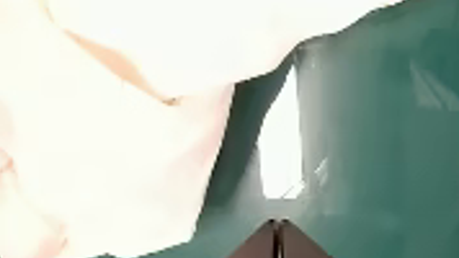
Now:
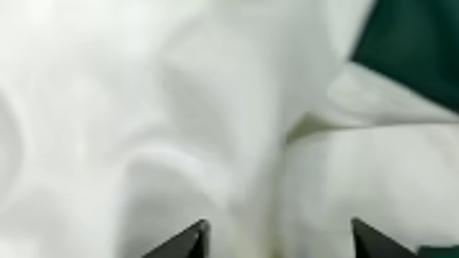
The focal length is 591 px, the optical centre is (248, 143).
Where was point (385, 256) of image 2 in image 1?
on the gripper
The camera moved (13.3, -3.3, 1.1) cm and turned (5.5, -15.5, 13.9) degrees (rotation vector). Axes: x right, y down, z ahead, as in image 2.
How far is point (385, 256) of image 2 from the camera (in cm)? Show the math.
Match in image 1: it moves with the camera, so can't triangulate
Depth ≈ 14.0 cm
